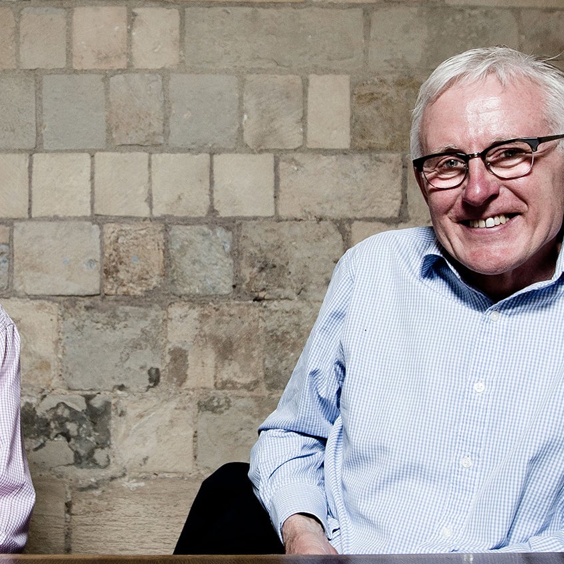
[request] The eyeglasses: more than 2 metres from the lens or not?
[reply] no
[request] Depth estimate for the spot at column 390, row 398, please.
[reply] 1.067 metres
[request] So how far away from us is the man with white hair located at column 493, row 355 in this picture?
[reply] 1.030 metres
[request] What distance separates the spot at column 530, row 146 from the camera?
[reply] 1.032 metres
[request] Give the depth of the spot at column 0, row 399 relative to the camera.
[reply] 1.131 metres
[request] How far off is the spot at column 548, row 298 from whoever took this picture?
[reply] 1.033 metres
